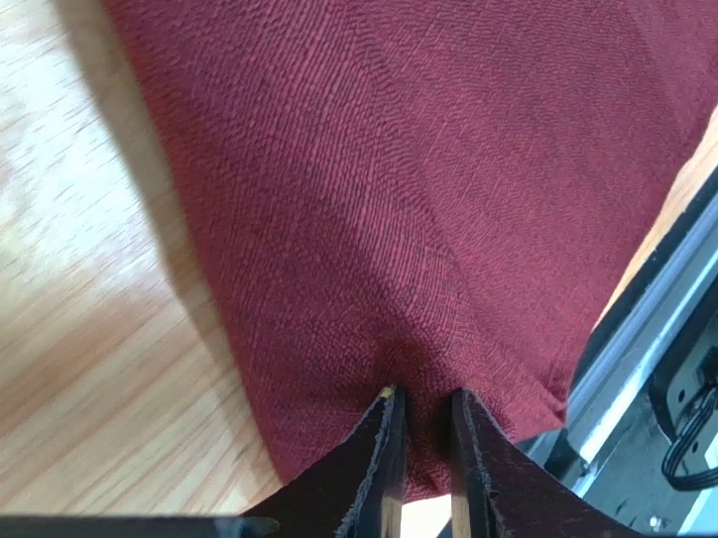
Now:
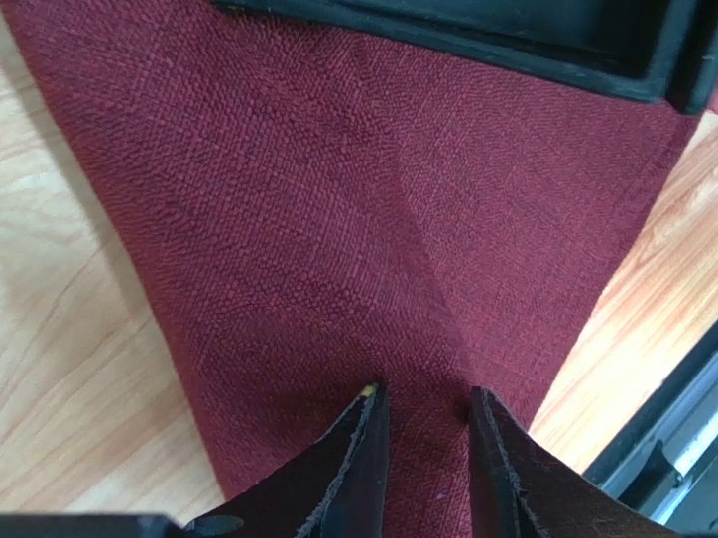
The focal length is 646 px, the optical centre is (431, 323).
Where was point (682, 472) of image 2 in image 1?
[588, 459]
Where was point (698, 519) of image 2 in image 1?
[605, 505]
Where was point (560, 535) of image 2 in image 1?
on the gripper
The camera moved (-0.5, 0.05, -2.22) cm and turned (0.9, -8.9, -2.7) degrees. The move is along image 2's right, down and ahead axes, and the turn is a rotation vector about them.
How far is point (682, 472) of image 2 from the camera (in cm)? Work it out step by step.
Same point in image 1: (588, 459)
Lens distortion: small
Corrected for the turn = (588, 459) rotated by (-0.9, 8.9, 2.7) degrees = (693, 487)
Shift in y = 487 - 472 = 15 px
Pixels from centre = 487 - 323 = 164 px
Depth = (focal length · move down - pixels from centre · move ahead) / shift = (646 · 0.05 - 164 · (-2.22)) / 15 = (32.3 - (-364.08)) / 15 = 396.38 / 15 = 26.4 cm
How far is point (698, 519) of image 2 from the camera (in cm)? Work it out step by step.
Same point in image 1: (605, 505)
Lens distortion: small
Corrected for the turn = (605, 505) rotated by (-0.9, 8.9, 2.7) degrees = (710, 537)
Shift in y = 537 - 519 = 18 px
Pixels from centre = 537 - 323 = 214 px
Depth = (focal length · move down - pixels from centre · move ahead) / shift = (646 · 0.05 - 214 · (-2.22)) / 18 = (32.3 - (-475.08)) / 18 = 507.38 / 18 = 28.2 cm
